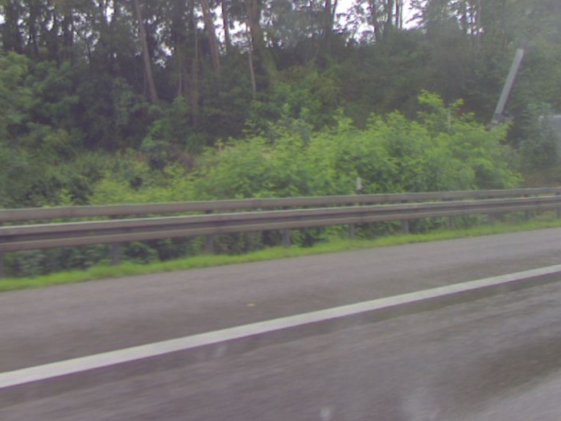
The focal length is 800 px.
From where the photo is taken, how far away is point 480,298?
9.38m

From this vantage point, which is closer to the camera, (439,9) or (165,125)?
(165,125)

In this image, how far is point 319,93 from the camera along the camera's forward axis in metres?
46.0

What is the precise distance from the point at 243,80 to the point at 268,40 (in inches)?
105

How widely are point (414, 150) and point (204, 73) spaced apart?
89.2 ft

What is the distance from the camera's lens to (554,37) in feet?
148

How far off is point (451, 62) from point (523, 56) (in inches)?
208

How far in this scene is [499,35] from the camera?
4355 cm

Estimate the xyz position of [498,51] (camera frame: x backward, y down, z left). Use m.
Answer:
(-43.60, -7.88, -10.86)

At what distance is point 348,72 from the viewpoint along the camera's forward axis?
162ft

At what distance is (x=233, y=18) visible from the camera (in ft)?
166

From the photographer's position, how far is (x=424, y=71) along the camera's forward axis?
45442mm

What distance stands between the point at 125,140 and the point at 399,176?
28755mm

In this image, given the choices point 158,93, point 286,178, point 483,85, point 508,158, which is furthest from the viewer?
point 158,93

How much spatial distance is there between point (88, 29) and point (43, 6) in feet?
24.5

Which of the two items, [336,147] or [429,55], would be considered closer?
[336,147]

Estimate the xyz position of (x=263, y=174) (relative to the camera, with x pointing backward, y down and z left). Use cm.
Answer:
(-2277, -100, 52)

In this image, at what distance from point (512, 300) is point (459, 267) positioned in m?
2.79

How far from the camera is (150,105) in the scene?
4799 centimetres

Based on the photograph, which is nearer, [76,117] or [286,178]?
[286,178]

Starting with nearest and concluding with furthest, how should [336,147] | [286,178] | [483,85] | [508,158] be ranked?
[286,178], [336,147], [508,158], [483,85]

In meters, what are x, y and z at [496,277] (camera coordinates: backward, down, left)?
(-11.12, 0.80, -2.68)

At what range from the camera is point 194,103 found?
1858 inches
